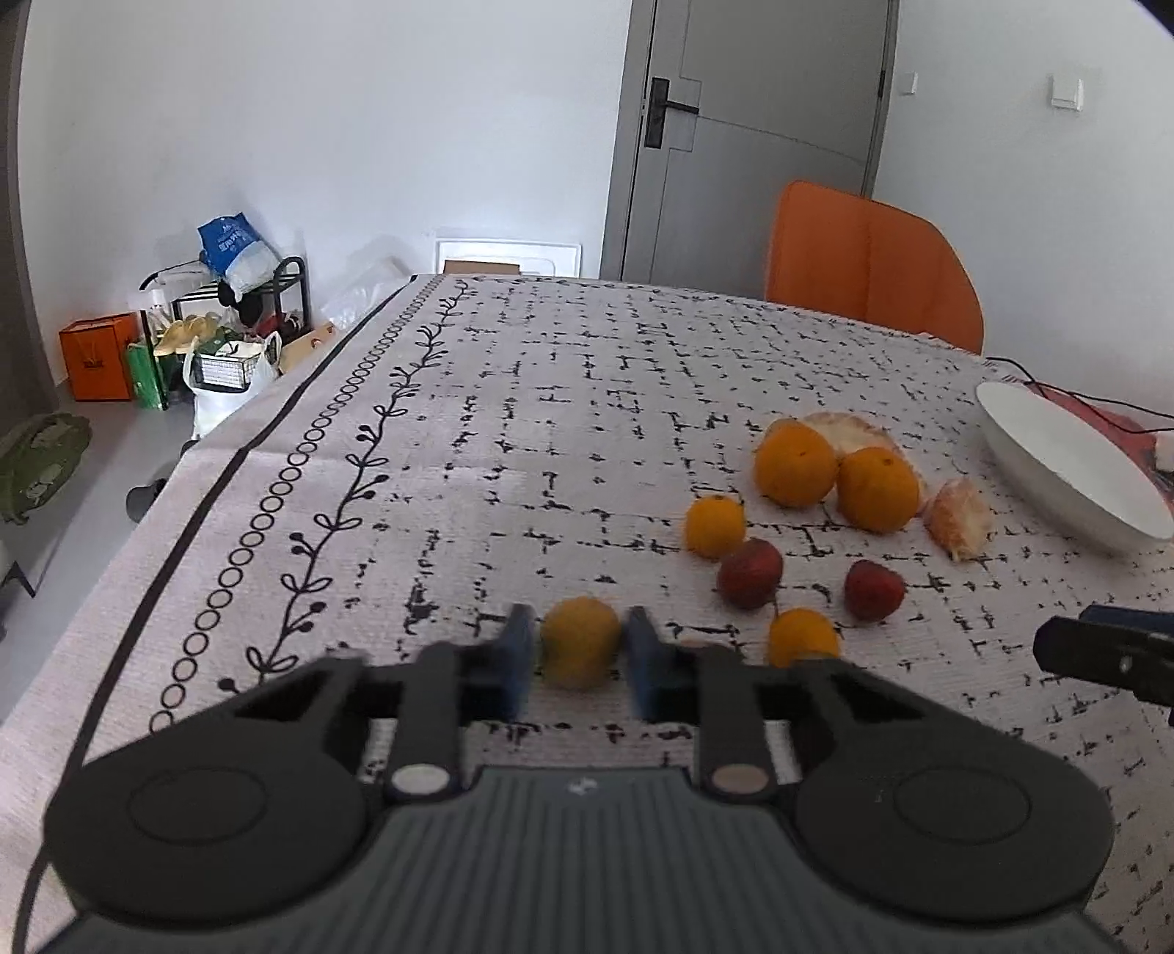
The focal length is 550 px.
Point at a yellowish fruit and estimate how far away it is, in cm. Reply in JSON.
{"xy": [580, 630], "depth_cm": 13.7}
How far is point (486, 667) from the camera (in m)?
0.098
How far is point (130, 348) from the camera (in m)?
1.460
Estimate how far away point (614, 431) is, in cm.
27.7
